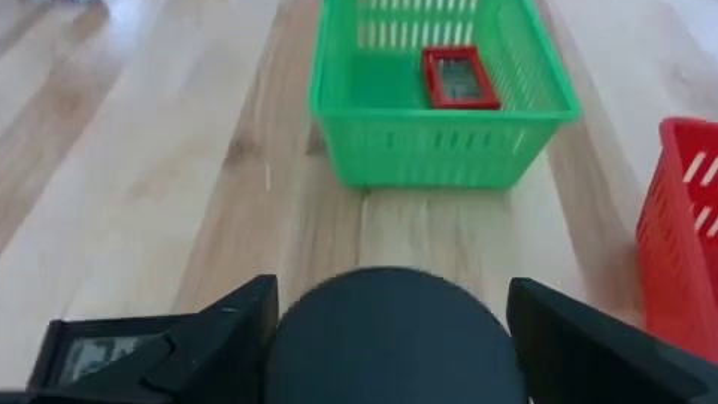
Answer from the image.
Input: Can you tell how far the spot at (432, 236) is from the camera? Use inches. Use a full sentence.
Output: The camera is separated from the spot at (432, 236) by 9.0 inches.
Input: What's the distance from my viewpoint to the spot at (226, 48)? Use inches. Use a full sentence.
Output: Looking through the camera, the spot at (226, 48) is about 13.3 inches away.
Input: camera to the spot at (26, 228) distance pls
Use inches. Use a full sentence.
Output: The estimated depth of the spot at (26, 228) from the camera is 9.0 inches.
Input: Can you tell how far the spot at (375, 130) is from the camera? Use inches. Use a full sentence.
Output: Measured from the camera, the spot at (375, 130) is 8.3 inches away.
Input: Length of the straight line joining the spot at (448, 251) and the spot at (693, 26)? Use inches. Use a full sentence.
Output: A straight line from the spot at (448, 251) to the spot at (693, 26) would be 11.6 inches long.
Input: Say the depth of the spot at (448, 251). Use inches. Use a full sentence.
Output: The spot at (448, 251) lies at roughly 8.8 inches from the camera.
